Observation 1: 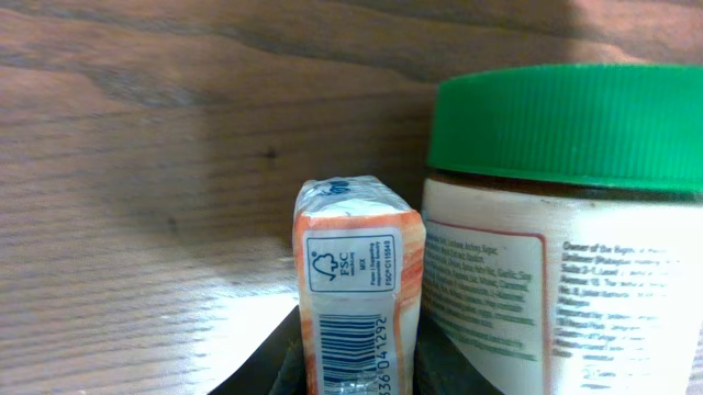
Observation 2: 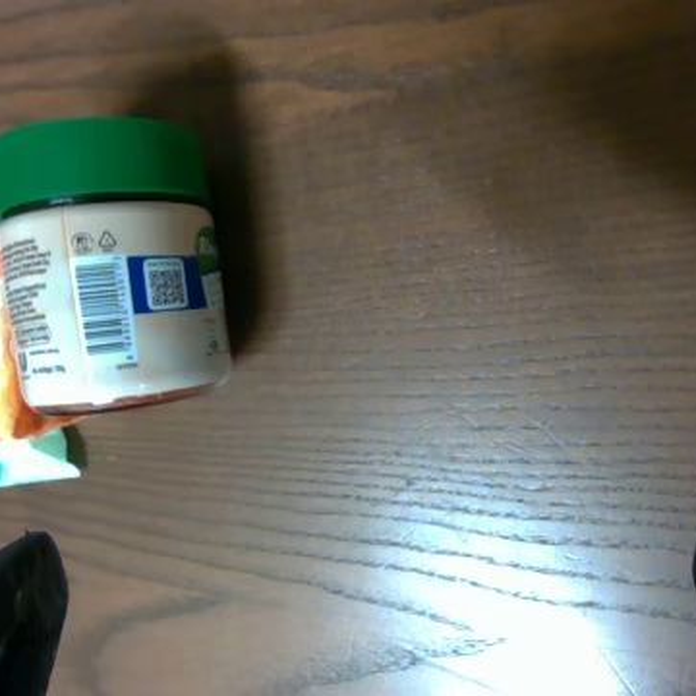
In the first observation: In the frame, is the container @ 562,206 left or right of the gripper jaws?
right
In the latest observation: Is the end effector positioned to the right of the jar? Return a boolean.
true
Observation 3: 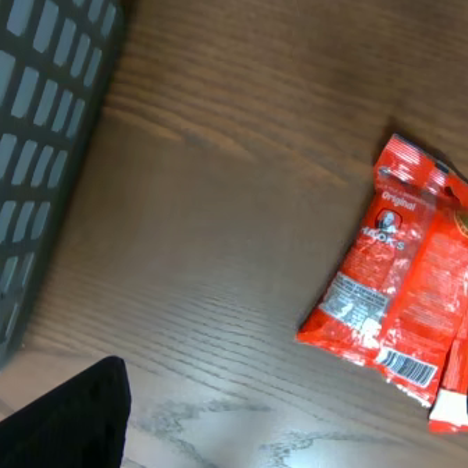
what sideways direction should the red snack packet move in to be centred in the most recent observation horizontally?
left
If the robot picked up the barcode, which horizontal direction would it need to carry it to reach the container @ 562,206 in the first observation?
right
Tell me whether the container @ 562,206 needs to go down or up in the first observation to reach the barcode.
down
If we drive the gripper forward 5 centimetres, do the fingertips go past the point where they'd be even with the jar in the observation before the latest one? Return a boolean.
false
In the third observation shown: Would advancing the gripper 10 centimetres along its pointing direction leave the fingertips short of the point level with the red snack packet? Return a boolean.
true
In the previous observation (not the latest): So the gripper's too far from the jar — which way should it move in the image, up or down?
up
